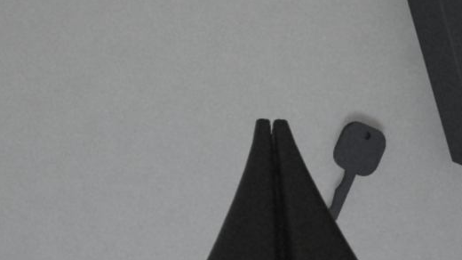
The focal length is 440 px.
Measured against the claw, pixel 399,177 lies right.
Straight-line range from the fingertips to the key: 0.11m.
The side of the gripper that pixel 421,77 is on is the right.
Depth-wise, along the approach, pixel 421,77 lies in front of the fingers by 0.09m.
